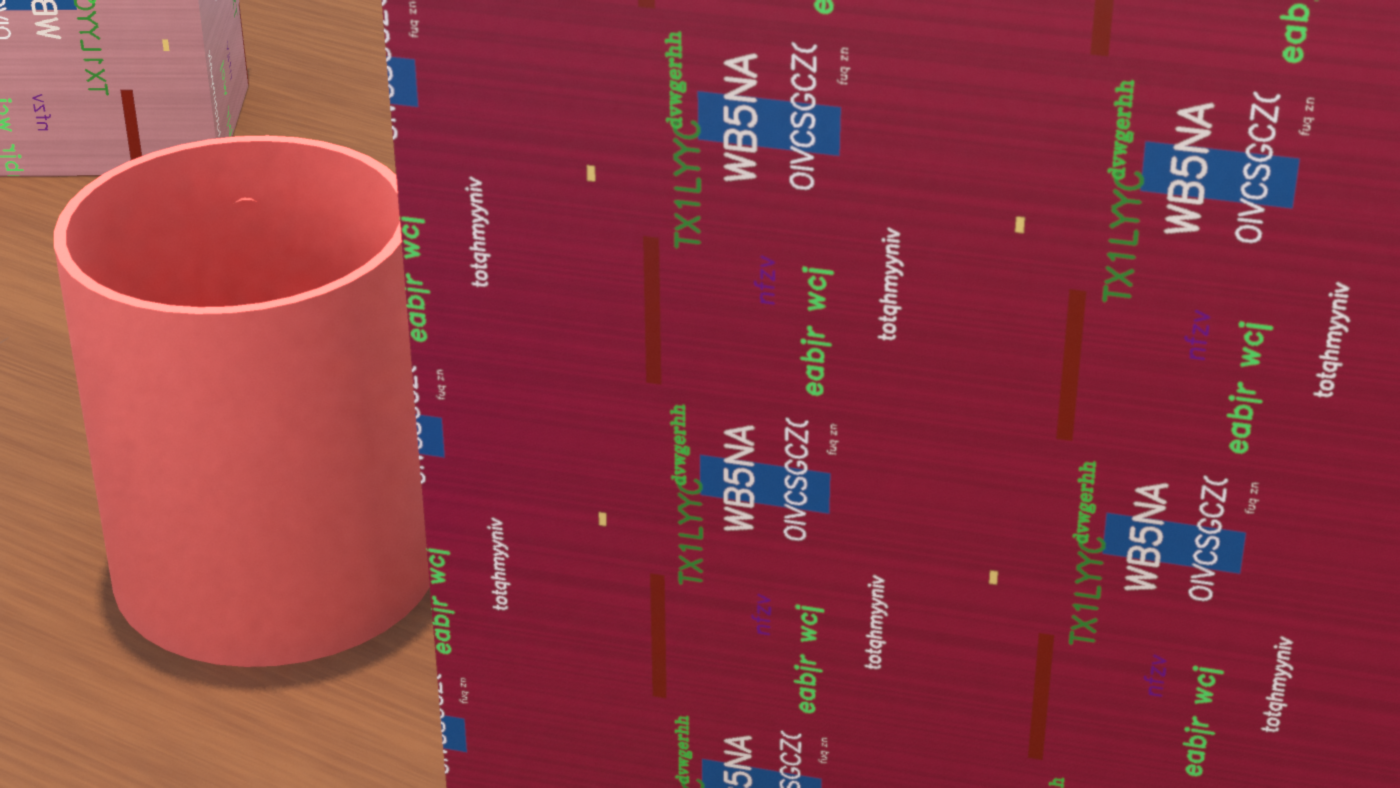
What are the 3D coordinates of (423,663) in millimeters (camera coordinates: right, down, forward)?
(-74, 72, 682)

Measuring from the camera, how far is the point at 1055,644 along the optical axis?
1.644ft

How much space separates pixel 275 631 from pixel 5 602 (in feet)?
0.281

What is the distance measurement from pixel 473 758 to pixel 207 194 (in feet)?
0.698

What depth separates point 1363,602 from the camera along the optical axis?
0.477m

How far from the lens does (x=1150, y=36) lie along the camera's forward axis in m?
0.426

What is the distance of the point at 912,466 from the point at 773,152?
2.77 inches

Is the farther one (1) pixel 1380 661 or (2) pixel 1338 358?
(1) pixel 1380 661

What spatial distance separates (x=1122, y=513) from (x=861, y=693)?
7.3 cm

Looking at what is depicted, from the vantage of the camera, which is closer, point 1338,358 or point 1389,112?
point 1389,112

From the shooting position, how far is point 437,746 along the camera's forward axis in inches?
25.78

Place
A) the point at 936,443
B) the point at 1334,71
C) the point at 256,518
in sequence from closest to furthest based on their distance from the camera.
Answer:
1. the point at 1334,71
2. the point at 936,443
3. the point at 256,518

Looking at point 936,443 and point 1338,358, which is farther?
point 936,443

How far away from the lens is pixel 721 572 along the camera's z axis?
512 millimetres

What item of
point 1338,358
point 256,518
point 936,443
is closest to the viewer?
point 1338,358

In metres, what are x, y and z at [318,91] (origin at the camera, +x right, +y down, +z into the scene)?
(-0.145, -0.115, 0.961)

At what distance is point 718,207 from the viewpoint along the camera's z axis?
1.526 feet

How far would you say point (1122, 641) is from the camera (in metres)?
0.497

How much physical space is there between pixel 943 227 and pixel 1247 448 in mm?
70

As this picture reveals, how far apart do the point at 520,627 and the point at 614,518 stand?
39mm

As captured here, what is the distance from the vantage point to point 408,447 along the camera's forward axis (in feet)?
2.219

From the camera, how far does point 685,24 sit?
446 millimetres

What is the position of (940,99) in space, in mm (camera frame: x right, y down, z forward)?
(42, -51, 442)
